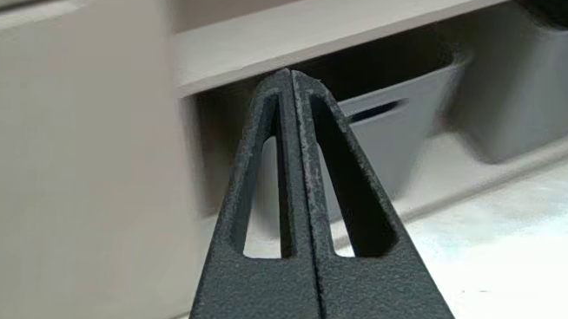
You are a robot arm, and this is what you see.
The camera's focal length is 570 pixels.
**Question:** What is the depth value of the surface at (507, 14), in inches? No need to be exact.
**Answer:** 30

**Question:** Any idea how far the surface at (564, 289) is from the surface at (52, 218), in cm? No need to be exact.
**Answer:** 74

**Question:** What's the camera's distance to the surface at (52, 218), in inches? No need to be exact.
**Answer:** 20

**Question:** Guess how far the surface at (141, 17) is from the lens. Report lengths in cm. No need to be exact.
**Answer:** 39

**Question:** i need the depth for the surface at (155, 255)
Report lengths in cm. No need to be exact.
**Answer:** 65

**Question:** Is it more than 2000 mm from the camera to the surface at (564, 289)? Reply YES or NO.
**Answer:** NO

